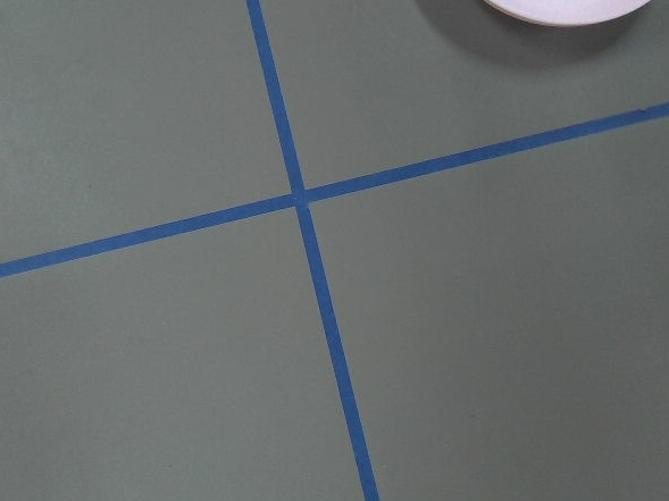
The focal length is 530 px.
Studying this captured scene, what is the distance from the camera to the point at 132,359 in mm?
390

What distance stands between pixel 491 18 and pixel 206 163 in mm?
245

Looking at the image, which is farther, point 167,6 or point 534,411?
point 167,6

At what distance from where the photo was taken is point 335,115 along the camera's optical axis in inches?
15.77

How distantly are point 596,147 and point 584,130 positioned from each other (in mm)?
16

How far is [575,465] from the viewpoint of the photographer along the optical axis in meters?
0.379

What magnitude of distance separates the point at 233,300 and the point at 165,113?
0.501 feet

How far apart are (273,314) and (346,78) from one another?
0.187 meters

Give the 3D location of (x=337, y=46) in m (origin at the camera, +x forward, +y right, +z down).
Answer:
(0.404, 0.003, -0.157)

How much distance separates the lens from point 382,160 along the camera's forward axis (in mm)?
397

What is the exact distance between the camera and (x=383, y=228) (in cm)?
39.4

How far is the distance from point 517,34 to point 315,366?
0.295m

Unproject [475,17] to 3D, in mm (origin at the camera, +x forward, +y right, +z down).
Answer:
(404, 108, -179)

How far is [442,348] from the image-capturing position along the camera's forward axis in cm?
38.7

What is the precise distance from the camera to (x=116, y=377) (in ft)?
1.276

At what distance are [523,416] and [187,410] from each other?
0.243m

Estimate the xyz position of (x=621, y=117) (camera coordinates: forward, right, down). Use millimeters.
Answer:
(397, 217, -100)

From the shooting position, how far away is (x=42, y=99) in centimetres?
40.5

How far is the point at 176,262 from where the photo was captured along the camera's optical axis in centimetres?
39.4
